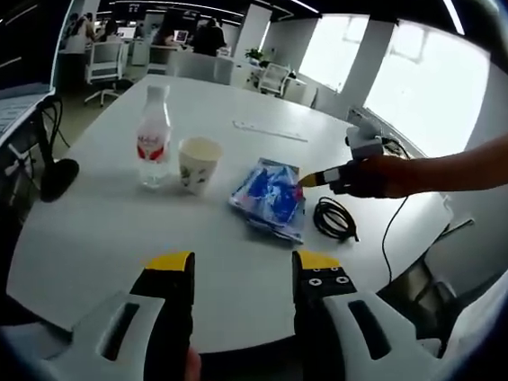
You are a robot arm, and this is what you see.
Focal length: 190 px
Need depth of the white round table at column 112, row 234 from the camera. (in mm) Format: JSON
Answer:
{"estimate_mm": 209}
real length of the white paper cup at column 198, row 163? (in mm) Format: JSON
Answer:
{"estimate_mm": 91}
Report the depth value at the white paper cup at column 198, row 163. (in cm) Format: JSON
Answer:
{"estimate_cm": 28.0}
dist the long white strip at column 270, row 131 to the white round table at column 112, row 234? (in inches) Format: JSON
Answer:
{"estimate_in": 22.3}
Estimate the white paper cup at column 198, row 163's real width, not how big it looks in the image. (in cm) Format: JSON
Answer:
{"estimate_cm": 6.0}
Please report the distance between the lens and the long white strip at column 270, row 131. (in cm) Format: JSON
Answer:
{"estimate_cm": 65.1}
